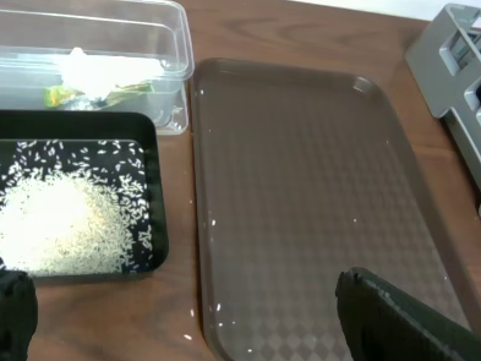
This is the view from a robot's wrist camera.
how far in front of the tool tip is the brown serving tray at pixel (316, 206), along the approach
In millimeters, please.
That'd be 319 millimeters.

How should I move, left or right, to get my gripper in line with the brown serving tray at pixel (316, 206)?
For the brown serving tray at pixel (316, 206), it's right.

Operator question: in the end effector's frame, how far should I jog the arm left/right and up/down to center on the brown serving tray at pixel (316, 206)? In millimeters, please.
Aligning the claw with the brown serving tray at pixel (316, 206) in the gripper's own frame takes 155 millimeters to the right and 192 millimeters down.

